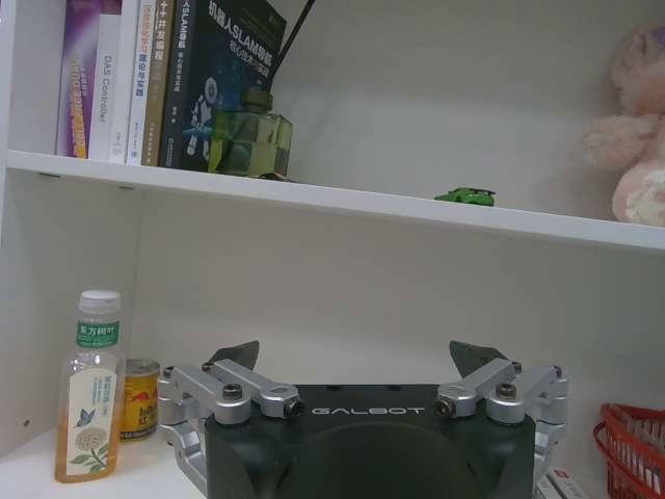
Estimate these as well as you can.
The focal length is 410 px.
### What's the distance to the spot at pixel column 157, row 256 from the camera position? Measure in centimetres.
65.7 centimetres.

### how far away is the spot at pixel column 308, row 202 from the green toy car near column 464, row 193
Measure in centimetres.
16.8 centimetres.

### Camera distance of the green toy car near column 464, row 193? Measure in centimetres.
42.3 centimetres.

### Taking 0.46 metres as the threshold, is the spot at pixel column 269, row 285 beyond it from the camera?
Yes.

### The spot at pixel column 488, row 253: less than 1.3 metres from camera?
Yes.

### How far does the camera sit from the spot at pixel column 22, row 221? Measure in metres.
0.449 metres.

